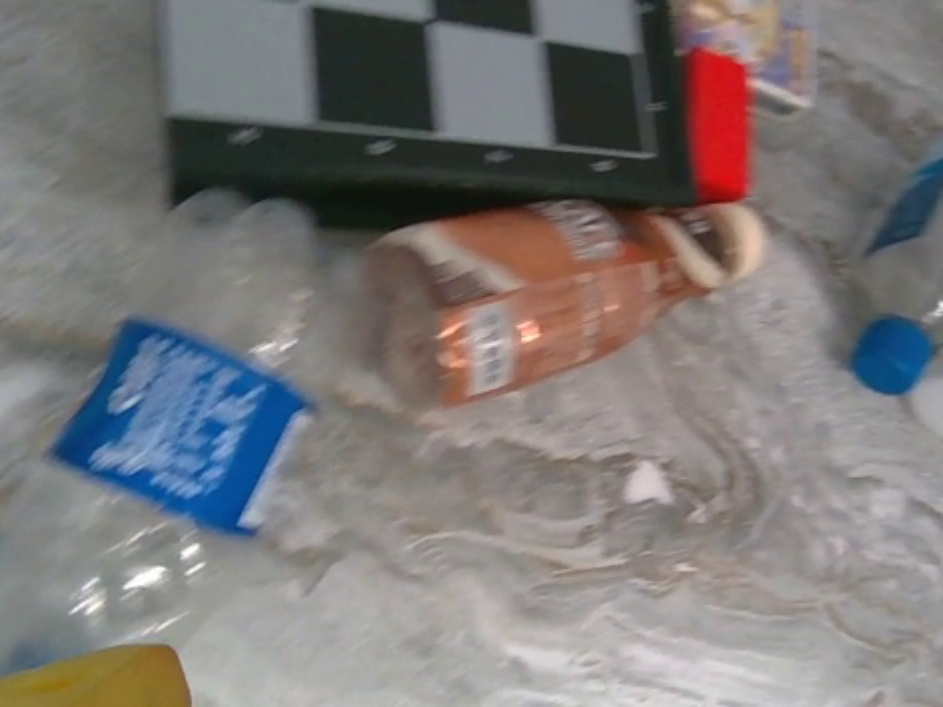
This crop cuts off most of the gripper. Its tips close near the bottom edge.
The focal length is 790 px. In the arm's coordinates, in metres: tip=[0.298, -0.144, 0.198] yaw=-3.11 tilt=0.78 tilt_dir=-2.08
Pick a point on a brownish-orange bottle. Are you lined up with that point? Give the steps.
Brownish-orange bottle: pixel (536, 312)
Spot straight below the gripper: (321, 602)
Gap right in the picture ~ 0.049 m
Gap up in the picture ~ 0.087 m
Picture right, in the arm's axes = (cos(yaw), sin(yaw)) = (cos(-3.11), sin(-3.11)) = (-1.000, -0.032)
Picture up, in the arm's axes = (-sin(yaw), cos(yaw)) = (0.032, -1.000)
Move = gap right * picture right + gap up * picture up = 0.049 * (-1.000, -0.032) + 0.087 * (0.032, -1.000) = (-0.046, -0.089) m
New position = tip + move = (0.298, -0.144) + (-0.046, -0.089) = (0.252, -0.233) m
Length of the move = sqrt((-0.046)**2 + (-0.089)**2) = 0.100 m
Lined up (within 0.02 m)? 0.100 >= 0.02, so no
